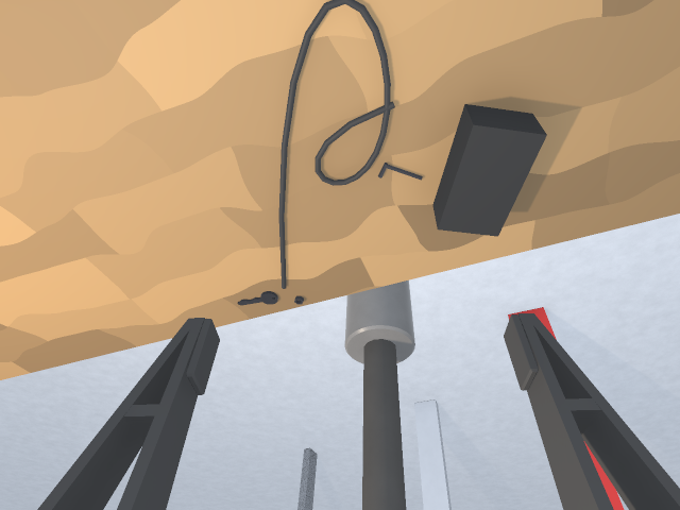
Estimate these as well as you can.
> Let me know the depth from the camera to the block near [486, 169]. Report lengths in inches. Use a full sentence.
Relative to the camera, the block near [486, 169] sits at a depth of 12.6 in.
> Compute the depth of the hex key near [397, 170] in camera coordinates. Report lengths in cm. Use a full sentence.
The hex key near [397, 170] sits 36.2 cm from the camera.
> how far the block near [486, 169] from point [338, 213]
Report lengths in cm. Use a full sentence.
The estimated distance from point [338, 213] to the block near [486, 169] is 14.6 cm.
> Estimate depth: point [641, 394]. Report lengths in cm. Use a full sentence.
The camera is separated from point [641, 394] by 208.1 cm.
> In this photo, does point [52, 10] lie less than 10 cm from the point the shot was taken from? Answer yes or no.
No
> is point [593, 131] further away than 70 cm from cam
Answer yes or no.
No
